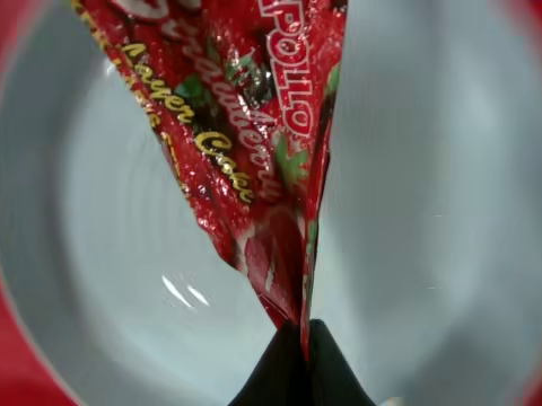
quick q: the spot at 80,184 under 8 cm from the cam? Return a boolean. false
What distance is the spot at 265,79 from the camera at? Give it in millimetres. 75 mm
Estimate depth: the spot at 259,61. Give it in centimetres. 7.5 cm
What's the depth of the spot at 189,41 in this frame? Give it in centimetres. 7.6 cm
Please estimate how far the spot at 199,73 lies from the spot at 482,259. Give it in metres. 0.093 m
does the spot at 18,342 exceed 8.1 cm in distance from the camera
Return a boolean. true
